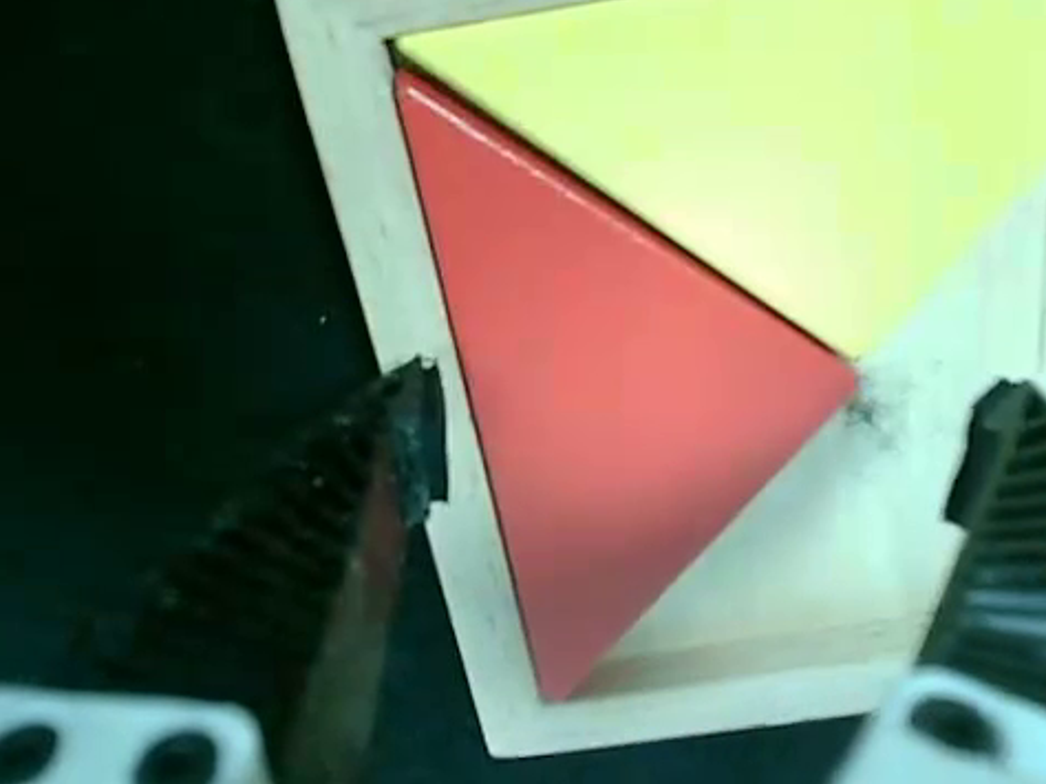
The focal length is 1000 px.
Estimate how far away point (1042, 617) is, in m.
0.08
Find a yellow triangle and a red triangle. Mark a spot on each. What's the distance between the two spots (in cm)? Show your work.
Yellow triangle: at (819, 124), depth ≈ 11.8 cm
Red triangle: at (643, 398), depth ≈ 13.0 cm
Difference across the image ≈ 3.9 cm
Depth difference = 13.0 − 11.8 = 1.2 cm
Distance = √(difference across the image² + depth difference²) = √(3.9² + 1.2²) = 4.1 cm
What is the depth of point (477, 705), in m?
0.15
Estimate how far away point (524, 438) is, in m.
0.13
